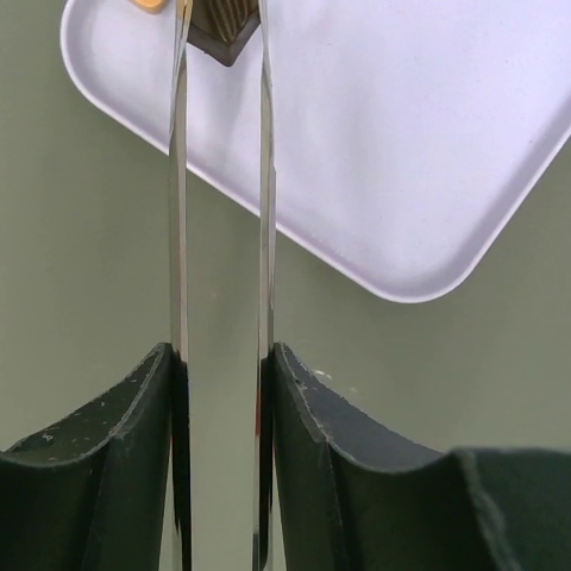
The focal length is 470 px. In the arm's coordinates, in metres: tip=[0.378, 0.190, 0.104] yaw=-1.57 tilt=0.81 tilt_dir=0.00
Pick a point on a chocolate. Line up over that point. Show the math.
Chocolate: at (224, 24)
Going straight down, the gripper lands at: (225, 318)
Gap right in the picture ≈ -0.001 m
Gap up in the picture ≈ 0.117 m
Picture right, in the arm's axes = (cos(yaw), sin(yaw)) = (cos(-1.57), sin(-1.57)) = (0.001, -1.000)
Picture up, in the arm's axes = (-sin(yaw), cos(yaw)) = (1.000, 0.001)
Move = gap right · picture right + gap up · picture up = -0.001 · (0.001, -1.000) + 0.117 · (1.000, 0.001) = (0.117, 0.001) m
Target = tip + move = (0.378, 0.190) + (0.117, 0.001) = (0.495, 0.191) m
Length of the move = √(0.117² + 0.001²) = 0.117 m
Already lined up (within 0.02 m)? 0.117 ≥ 0.02, so no
